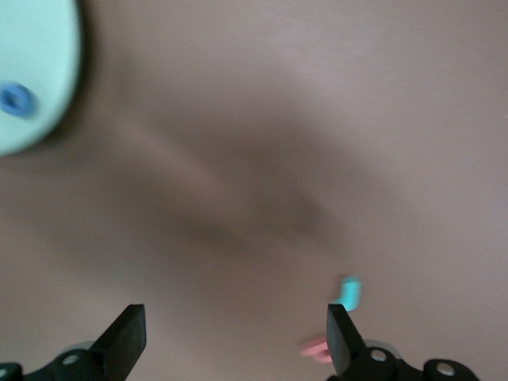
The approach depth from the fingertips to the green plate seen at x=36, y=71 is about 78 mm.
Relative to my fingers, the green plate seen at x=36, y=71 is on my left.
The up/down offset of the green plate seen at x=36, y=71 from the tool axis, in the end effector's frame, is 148 mm up.
